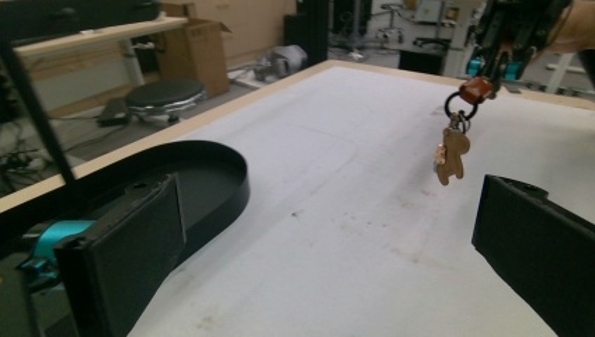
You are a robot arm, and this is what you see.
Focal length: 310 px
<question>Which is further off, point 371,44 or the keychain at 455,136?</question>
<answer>point 371,44</answer>
